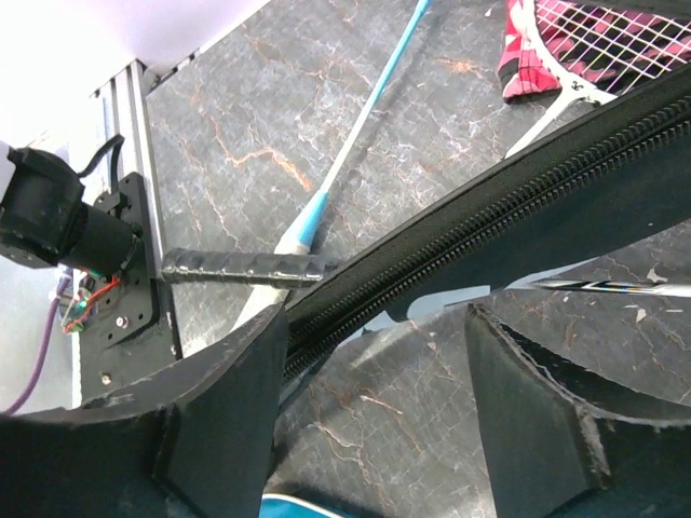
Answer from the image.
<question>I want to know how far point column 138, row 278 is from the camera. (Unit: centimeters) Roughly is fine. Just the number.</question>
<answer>47</answer>
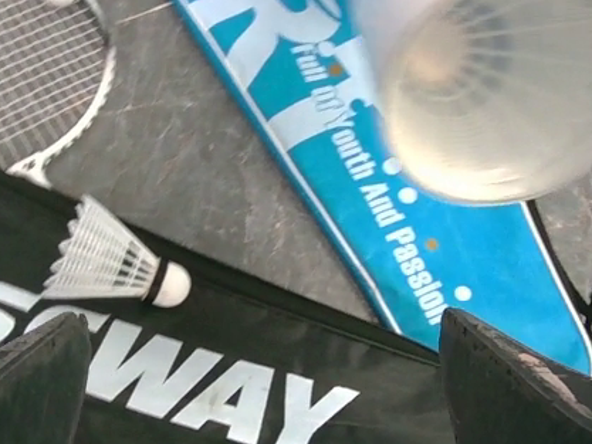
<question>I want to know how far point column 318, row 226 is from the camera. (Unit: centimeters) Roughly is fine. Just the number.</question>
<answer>44</answer>
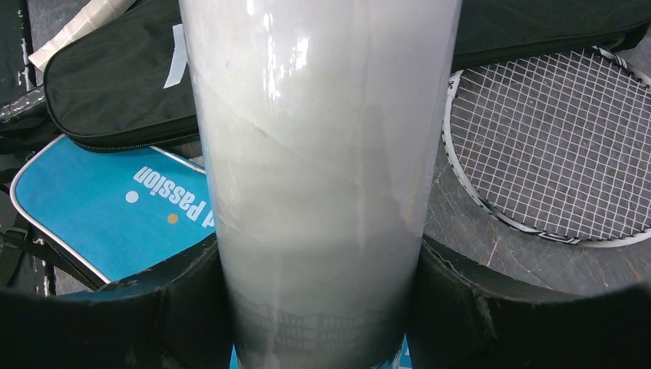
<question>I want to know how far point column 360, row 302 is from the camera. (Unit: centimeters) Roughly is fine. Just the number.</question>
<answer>9</answer>
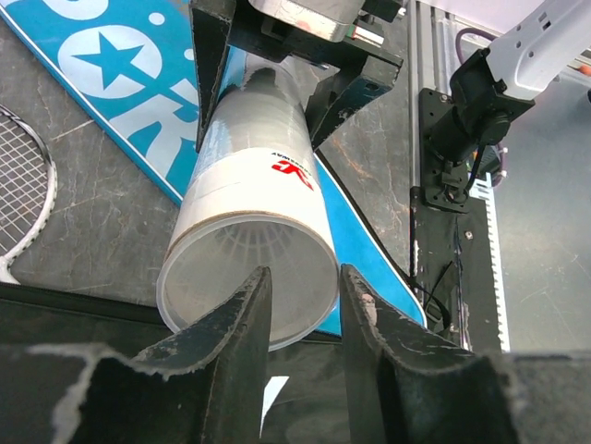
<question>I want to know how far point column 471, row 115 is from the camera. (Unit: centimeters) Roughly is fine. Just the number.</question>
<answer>45</answer>
